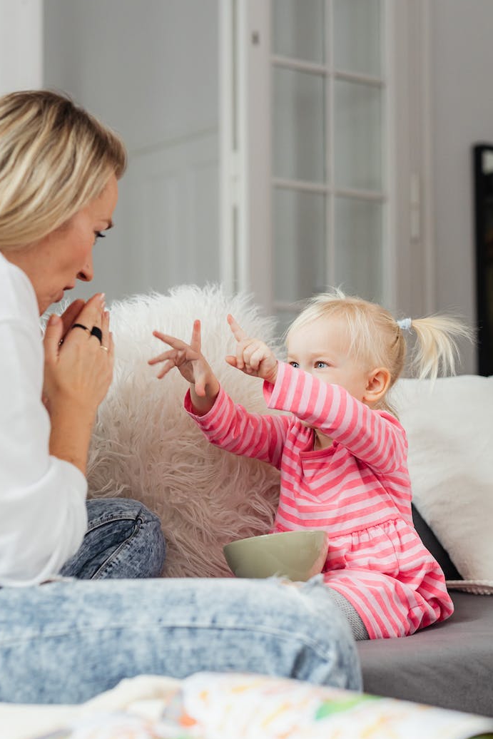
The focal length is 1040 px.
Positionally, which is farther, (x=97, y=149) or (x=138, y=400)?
(x=138, y=400)

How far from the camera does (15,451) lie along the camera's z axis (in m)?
1.03

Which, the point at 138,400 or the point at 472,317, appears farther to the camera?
the point at 472,317

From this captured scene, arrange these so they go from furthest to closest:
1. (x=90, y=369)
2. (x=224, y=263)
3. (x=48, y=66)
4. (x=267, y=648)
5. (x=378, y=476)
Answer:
1. (x=48, y=66)
2. (x=224, y=263)
3. (x=378, y=476)
4. (x=90, y=369)
5. (x=267, y=648)

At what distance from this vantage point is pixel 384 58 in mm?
4031

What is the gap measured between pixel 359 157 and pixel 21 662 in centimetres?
326

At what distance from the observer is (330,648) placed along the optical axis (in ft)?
3.25

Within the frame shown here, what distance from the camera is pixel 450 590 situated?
6.31ft

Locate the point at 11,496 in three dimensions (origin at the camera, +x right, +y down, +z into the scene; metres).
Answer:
(-0.23, 0.12, 1.01)

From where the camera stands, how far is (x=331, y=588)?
58.1 inches

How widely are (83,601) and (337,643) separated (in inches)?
10.1

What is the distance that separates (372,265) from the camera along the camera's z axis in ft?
13.2

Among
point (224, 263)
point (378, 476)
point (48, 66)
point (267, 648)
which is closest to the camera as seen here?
point (267, 648)

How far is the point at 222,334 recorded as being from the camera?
1.74 m

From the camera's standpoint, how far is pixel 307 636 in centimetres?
99

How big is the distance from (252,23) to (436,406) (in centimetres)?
212

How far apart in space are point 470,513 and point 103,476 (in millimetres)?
693

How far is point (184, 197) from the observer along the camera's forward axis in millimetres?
4655

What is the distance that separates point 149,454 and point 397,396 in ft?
1.92

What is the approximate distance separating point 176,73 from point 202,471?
333 centimetres

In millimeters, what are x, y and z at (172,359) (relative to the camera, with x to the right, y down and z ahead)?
(-116, -15, 1618)

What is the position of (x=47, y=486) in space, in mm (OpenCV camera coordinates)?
(-199, 117, 1033)

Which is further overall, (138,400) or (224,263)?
(224,263)
